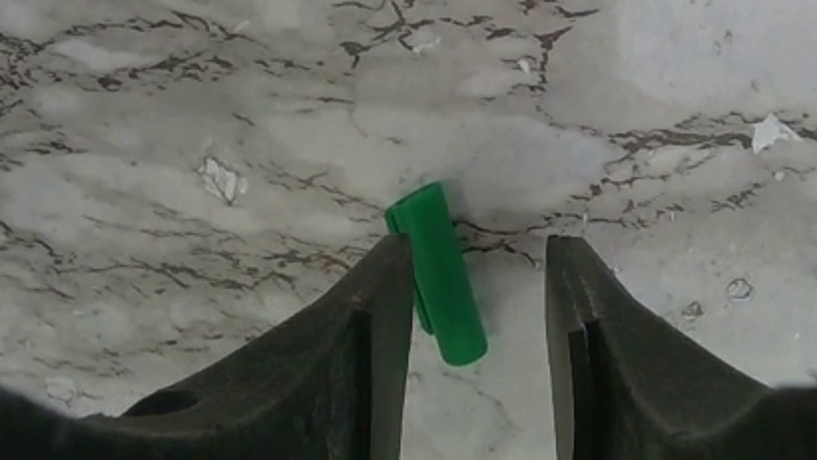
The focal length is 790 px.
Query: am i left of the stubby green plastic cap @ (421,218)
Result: nope
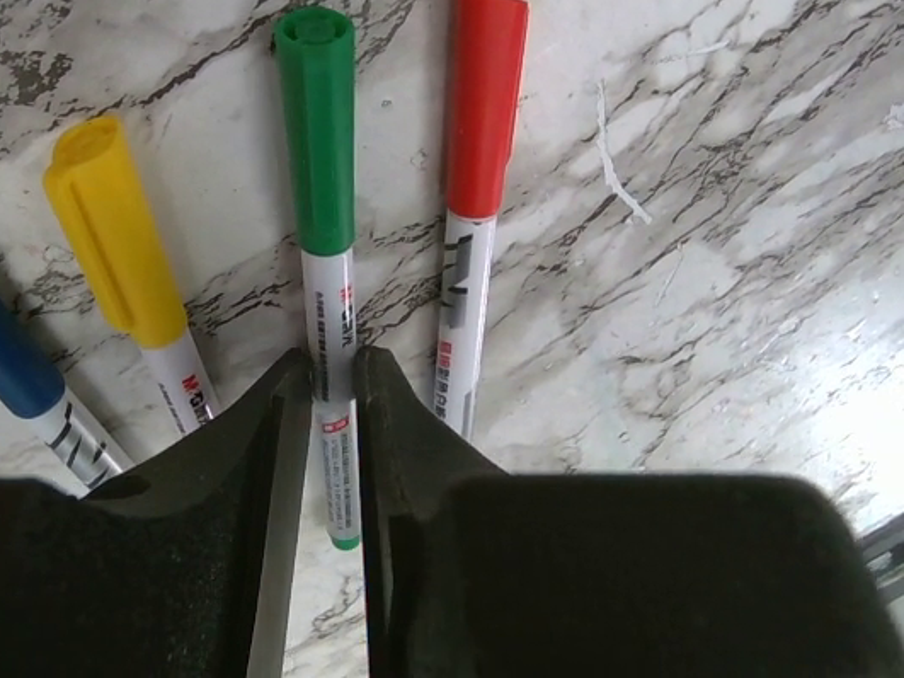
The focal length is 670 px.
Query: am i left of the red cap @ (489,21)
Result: yep
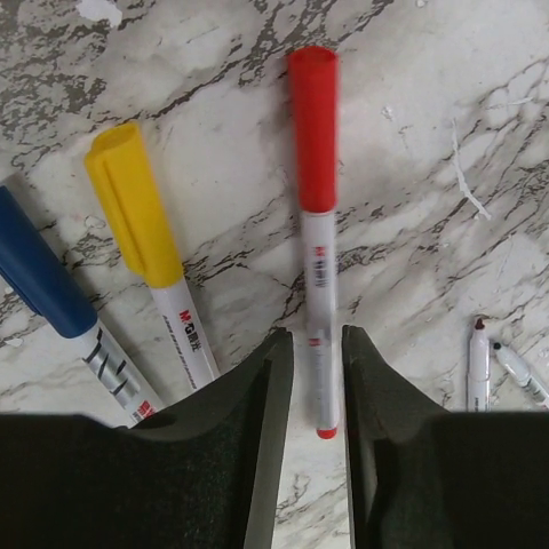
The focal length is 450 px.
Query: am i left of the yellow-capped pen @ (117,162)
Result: nope
